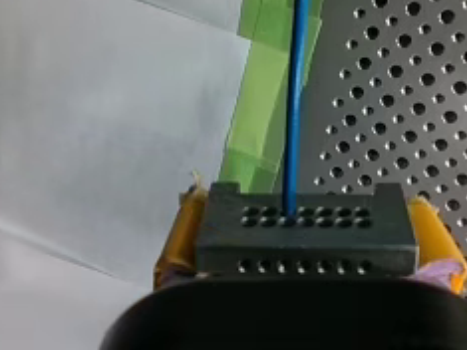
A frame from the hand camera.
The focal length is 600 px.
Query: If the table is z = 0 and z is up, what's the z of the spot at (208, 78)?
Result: 0.000 m
